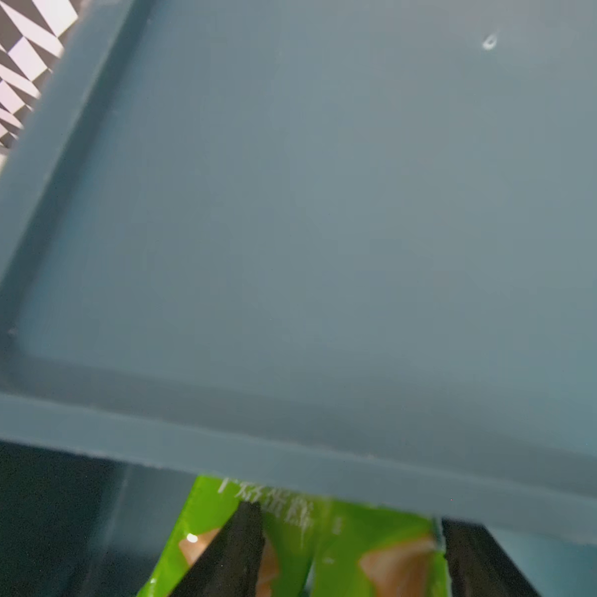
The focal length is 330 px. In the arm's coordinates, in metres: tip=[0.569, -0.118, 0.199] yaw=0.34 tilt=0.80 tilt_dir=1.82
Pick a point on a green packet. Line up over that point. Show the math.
Green packet: pixel (376, 563)
Going straight down, the gripper lands at: (326, 502)
Error right in the image ≈ 0.011 m
Error up in the image ≈ -0.013 m
Image right, in the arm's axes = (cos(yaw), sin(yaw)) = (cos(0.34), sin(0.34)) = (0.943, 0.333)
Image up, in the arm's axes = (-sin(yaw), cos(yaw)) = (-0.333, 0.943)
Move = error right * image right + error up * image up = 0.011 * (0.943, 0.333) + (-0.013) * (-0.333, 0.943) = (0.015, -0.009) m
Goal = tip + move = (0.569, -0.118) + (0.015, -0.009) = (0.584, -0.127) m
Length of the move = sqrt(0.015^2 + (-0.009)^2) = 0.017 m
Already lined up (within 0.02 m)? 0.017 < 0.02, so yes
